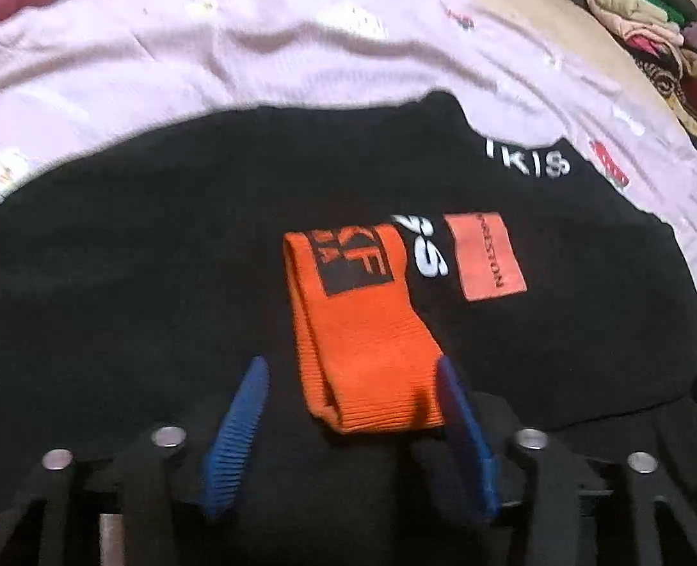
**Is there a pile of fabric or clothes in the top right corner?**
Yes, a stack of fabric is partly visible there.

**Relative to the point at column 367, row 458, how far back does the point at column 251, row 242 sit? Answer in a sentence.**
Measured from the camera, the point at column 251, row 242 sits behind the point at column 367, row 458 by 1.1 inches.

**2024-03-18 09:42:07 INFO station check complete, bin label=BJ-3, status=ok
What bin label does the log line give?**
BJ-3

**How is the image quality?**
Slightly blurry and soft

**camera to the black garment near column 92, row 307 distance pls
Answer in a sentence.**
The black garment near column 92, row 307 sits 4.8 inches from the camera.

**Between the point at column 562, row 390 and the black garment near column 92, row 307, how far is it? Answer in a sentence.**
Going straight from the black garment near column 92, row 307 to the point at column 562, row 390 covers 8.1 inches.

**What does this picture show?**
A gripper with blue fingertips is held over dark clothing with a folded orange piece of fabric on it, all lying on a pale pink patterned cloth.

